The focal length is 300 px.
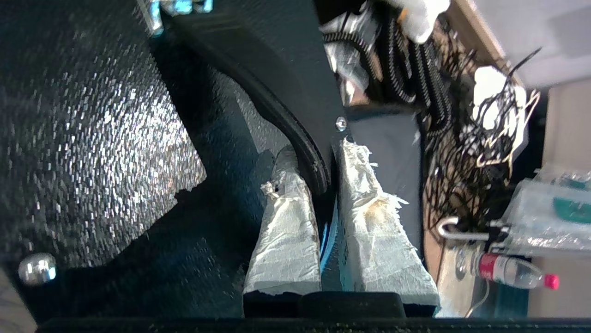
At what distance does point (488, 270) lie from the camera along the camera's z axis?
72.8cm

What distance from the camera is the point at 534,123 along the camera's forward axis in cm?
94.8

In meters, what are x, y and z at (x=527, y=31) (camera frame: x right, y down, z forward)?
(0.593, -0.354, 0.760)

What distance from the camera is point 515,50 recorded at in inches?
32.40

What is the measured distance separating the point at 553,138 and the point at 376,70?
688mm

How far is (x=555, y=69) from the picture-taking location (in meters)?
0.851

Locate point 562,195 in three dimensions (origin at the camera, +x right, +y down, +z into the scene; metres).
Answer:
(0.596, 0.059, 0.665)

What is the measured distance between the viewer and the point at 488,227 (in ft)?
2.372

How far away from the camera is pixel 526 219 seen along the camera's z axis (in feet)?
2.192

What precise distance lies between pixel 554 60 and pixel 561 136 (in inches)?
8.88

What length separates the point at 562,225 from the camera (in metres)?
0.637

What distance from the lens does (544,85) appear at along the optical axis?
0.917 meters

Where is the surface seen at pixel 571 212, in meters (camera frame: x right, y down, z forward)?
(0.596, 0.094, 0.643)

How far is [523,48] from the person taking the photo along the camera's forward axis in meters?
0.810
